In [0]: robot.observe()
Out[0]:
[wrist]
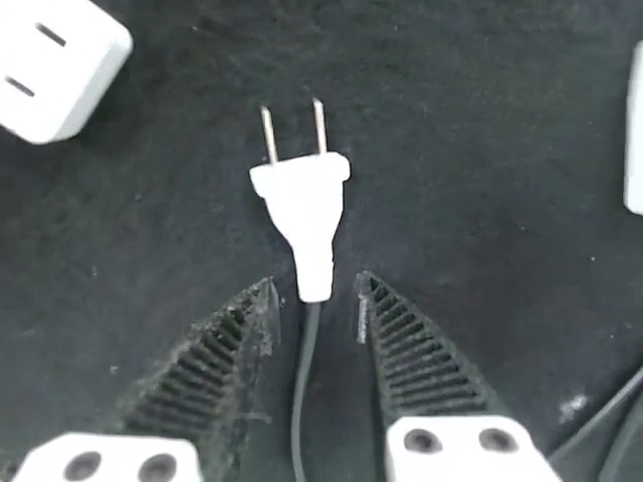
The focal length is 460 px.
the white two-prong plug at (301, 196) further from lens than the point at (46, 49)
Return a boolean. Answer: true
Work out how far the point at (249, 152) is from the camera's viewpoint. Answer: 12 cm
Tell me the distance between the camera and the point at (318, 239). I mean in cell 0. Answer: 12 cm
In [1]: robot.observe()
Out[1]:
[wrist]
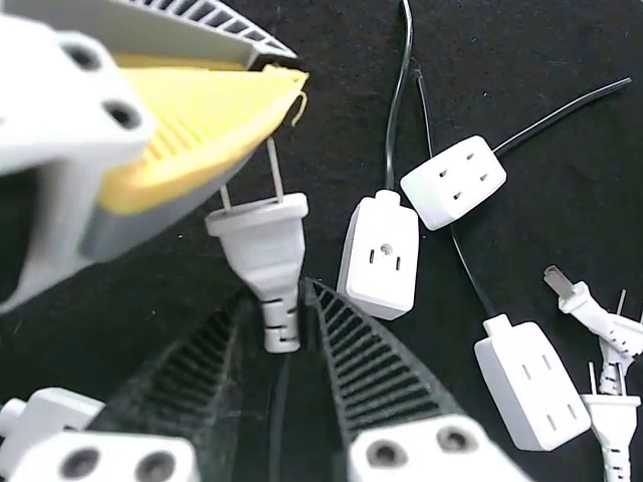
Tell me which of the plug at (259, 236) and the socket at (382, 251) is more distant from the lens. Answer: the socket
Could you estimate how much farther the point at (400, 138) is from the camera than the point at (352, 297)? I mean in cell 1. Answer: 5 cm
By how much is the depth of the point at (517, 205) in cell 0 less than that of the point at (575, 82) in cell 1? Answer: 15 cm
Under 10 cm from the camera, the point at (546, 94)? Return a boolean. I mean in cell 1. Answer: false
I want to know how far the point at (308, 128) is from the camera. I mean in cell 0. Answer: 12 cm
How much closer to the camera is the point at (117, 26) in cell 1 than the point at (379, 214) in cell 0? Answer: 3 cm
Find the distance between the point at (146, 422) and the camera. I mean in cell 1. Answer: 8 cm
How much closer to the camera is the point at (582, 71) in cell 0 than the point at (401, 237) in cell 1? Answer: 8 cm
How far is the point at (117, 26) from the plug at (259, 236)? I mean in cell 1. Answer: 5 cm
